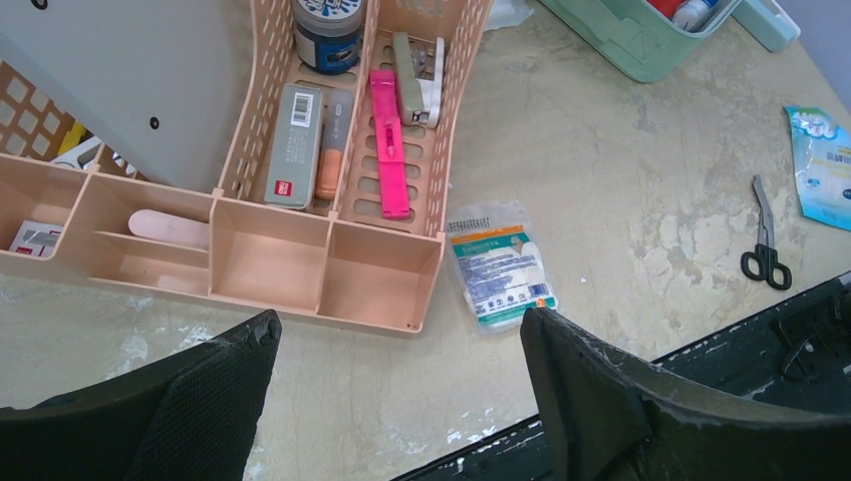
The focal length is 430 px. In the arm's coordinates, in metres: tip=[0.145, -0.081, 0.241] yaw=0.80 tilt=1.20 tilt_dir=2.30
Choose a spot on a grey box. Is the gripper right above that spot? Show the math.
Grey box: pixel (293, 159)
Where the gripper would land: (366, 370)
Offset right in the image: about -0.071 m
Offset up in the image: about 0.157 m
Image right, in the arm's axes = (cos(yaw), sin(yaw)) = (cos(0.80), sin(0.80)) = (0.697, 0.717)
Image up, in the arm's axes = (-sin(yaw), cos(yaw)) = (-0.717, 0.697)
Move = offset right * image right + offset up * image up = -0.071 * (0.697, 0.717) + 0.157 * (-0.717, 0.697) = (-0.162, 0.059) m
Target = tip + move = (0.145, -0.081) + (-0.162, 0.059) = (-0.017, -0.022) m
Length of the move = sqrt((-0.162)^2 + 0.059^2) = 0.172 m
Lined up (within 0.02 m)? 0.172 >= 0.02, so no
